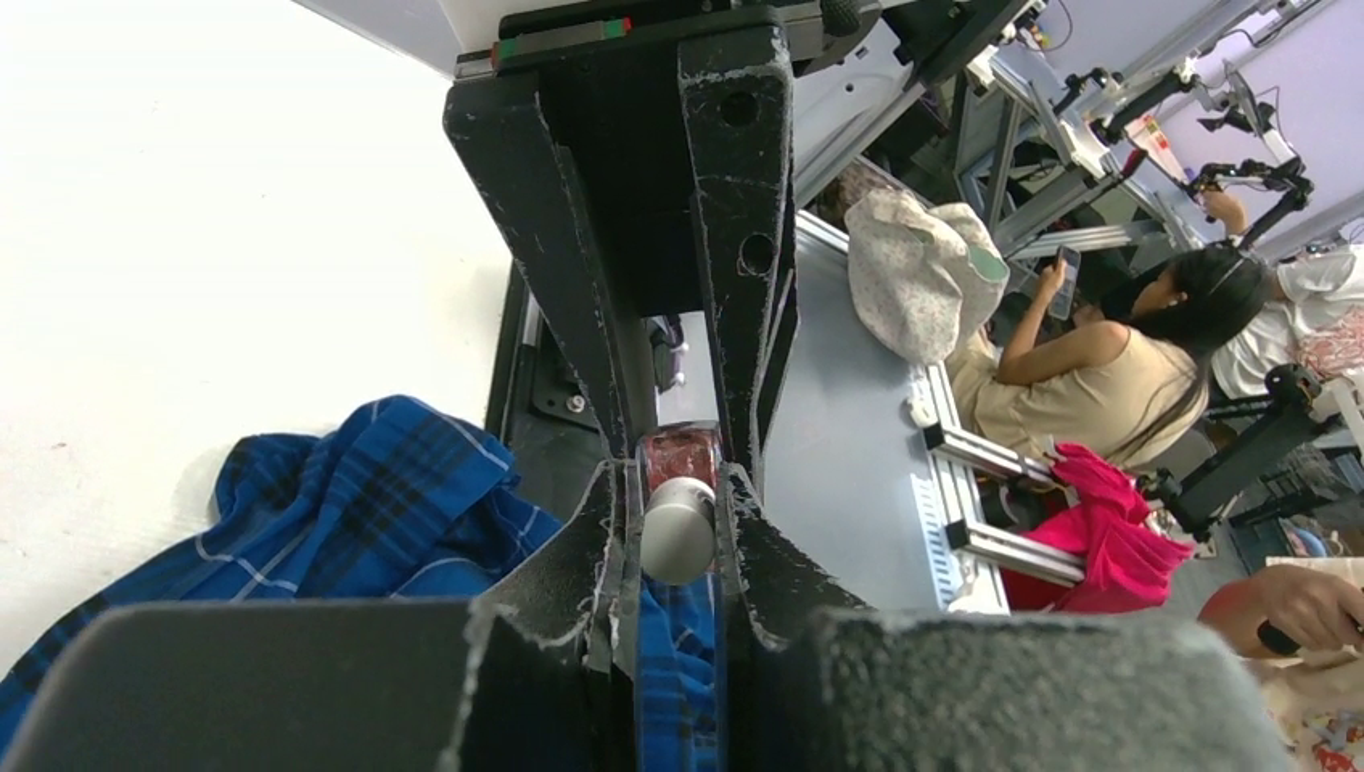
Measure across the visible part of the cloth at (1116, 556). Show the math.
Real span ≈ 16.8 cm
Edges: (1043, 525), (1170, 579)
Span in pixels = √((1170 − 1043)² + (579 − 525)²) = 138 px
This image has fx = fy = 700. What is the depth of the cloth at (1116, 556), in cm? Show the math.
Distance from the camera = focal length × real span / span in pixels = 700 × 16.8 / 138 = 85.2 cm
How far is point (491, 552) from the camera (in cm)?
40.5
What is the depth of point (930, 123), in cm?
262.4
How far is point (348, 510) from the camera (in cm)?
37.0
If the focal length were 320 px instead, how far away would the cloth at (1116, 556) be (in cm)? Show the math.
Distance from the camera = focal length × real span / span in pixels = 320 × 16.8 / 138 = 39.0 cm
